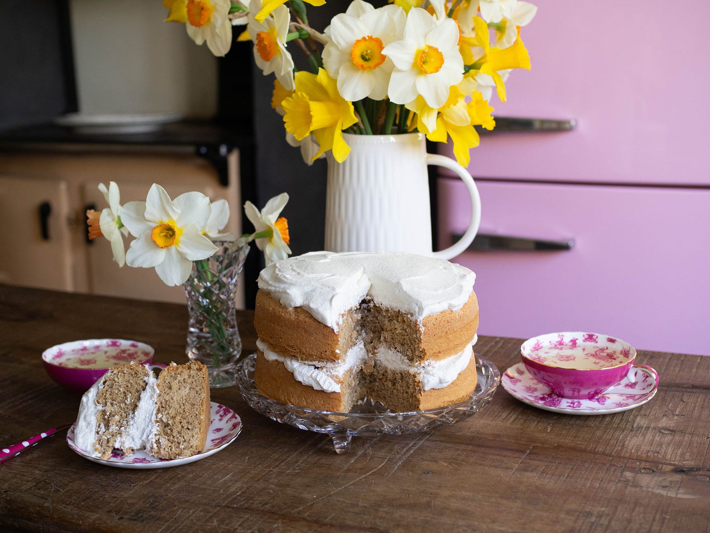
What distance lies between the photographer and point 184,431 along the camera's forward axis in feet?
2.61

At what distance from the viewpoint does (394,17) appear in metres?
0.94

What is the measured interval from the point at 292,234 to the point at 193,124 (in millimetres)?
706

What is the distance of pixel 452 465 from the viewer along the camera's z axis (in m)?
0.79

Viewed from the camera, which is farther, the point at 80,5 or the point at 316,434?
the point at 80,5

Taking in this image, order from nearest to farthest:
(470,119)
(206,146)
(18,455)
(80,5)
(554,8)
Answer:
(18,455), (470,119), (554,8), (206,146), (80,5)

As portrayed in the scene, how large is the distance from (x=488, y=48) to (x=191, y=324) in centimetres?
58

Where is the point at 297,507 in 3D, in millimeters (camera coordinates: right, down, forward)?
(-57, 237, 712)

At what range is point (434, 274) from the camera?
0.90 metres

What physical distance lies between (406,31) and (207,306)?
0.46 metres

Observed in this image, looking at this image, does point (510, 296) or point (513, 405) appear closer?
point (513, 405)

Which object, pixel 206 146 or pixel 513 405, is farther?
pixel 206 146

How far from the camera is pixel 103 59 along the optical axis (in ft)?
9.67

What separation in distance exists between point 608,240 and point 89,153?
1.64 meters

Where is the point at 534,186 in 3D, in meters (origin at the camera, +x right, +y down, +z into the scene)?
(0.46, -0.21, 1.86)

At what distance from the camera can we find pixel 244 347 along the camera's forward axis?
1.16 meters

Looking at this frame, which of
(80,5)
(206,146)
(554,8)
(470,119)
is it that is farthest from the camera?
(80,5)

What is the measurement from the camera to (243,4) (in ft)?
3.40

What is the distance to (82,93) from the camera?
3.03 meters

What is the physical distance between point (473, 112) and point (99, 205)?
1.73 meters

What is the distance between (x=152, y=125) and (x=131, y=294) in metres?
0.61

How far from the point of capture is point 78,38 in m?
2.97

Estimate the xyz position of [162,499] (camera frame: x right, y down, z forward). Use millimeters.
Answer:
(-194, 235, 731)
